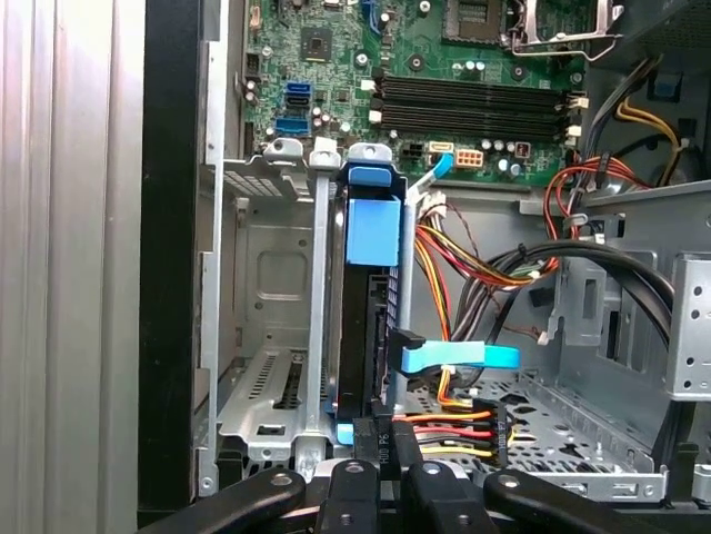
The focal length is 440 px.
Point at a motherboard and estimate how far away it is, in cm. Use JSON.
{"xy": [418, 77], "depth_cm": 31.7}
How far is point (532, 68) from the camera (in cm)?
32.5
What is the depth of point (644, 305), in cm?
22.9
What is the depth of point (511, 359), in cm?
17.4
